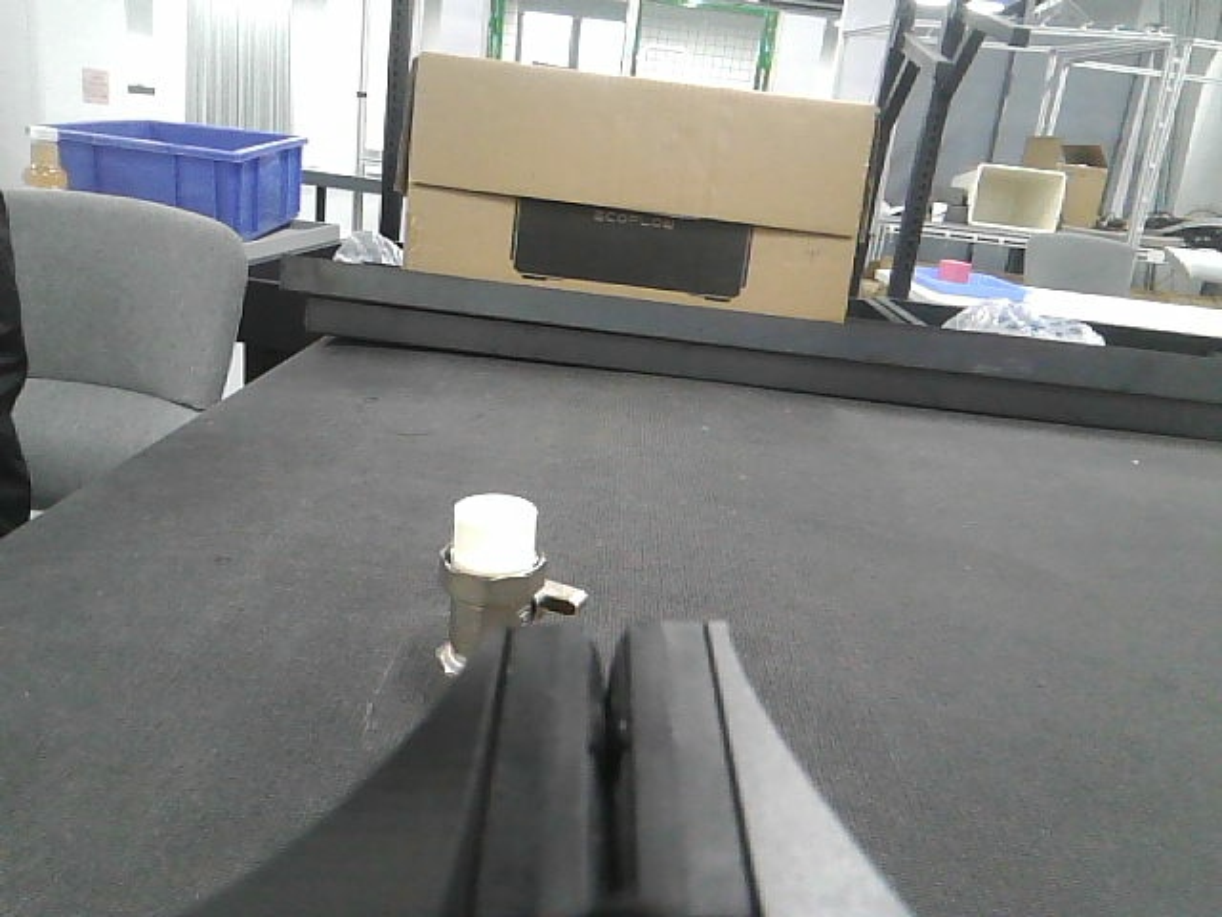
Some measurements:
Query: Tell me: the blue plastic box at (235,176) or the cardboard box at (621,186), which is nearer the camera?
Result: cardboard box
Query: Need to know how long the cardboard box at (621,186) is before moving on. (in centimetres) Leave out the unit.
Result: 43.9
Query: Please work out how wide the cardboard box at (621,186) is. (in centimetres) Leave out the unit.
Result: 20.2
